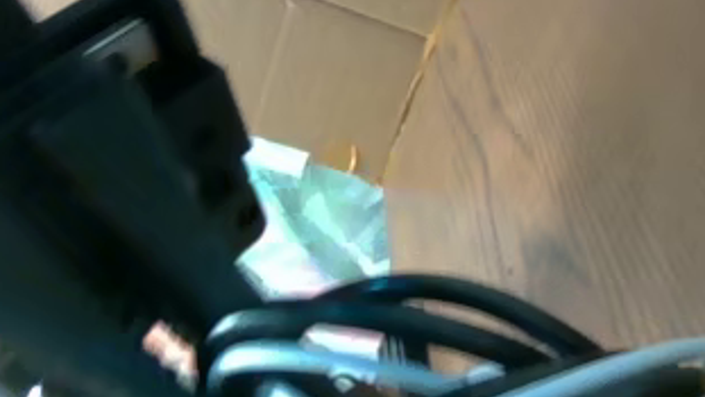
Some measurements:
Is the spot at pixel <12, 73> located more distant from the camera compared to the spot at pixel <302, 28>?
No.

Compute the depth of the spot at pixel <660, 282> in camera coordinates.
Around 32.1 cm.

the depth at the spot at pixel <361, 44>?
Roughly 89.4 cm from the viewpoint.

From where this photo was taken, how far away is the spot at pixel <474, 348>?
The spot at pixel <474, 348> sits about 10.2 cm away.

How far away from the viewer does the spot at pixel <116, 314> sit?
12.4 cm or so.

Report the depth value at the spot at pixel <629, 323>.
I'd estimate 33.6 cm.

